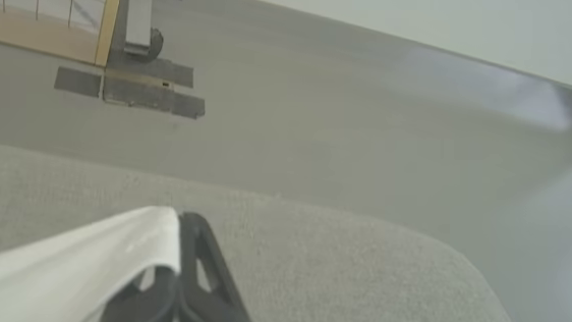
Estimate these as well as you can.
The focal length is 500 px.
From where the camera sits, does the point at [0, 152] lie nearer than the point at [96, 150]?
Yes.
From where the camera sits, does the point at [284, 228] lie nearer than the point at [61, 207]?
No.
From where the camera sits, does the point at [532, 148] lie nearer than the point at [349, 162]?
No.
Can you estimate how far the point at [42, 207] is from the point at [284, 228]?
15.4cm.
